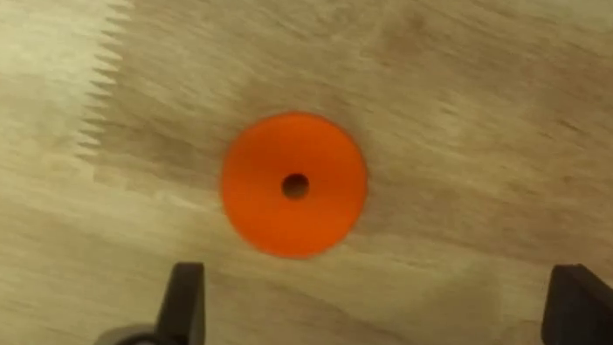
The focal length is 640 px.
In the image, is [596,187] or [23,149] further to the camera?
[596,187]

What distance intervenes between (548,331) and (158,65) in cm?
11.8

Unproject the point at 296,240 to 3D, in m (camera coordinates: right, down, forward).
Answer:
(-0.003, 0.017, 0.163)

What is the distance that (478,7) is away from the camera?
6.68 inches

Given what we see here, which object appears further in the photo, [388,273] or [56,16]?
[388,273]

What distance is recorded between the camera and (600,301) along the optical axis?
0.453 ft

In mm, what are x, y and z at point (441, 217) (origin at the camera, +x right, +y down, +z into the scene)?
(36, 12, 177)

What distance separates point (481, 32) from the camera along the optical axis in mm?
171

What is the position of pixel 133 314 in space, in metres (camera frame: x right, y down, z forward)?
(-0.047, 0.039, 0.169)

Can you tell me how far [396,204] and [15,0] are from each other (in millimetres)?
110

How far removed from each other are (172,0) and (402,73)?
0.061 m

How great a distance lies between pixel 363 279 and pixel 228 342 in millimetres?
41

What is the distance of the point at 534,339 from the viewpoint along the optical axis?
18.7 cm

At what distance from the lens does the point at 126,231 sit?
166mm

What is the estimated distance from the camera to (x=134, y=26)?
0.519 feet

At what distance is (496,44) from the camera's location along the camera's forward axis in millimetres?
172

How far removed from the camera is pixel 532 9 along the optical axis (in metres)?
0.172

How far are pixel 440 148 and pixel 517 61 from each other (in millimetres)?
29

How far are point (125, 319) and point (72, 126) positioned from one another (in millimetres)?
54

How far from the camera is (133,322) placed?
17.0cm
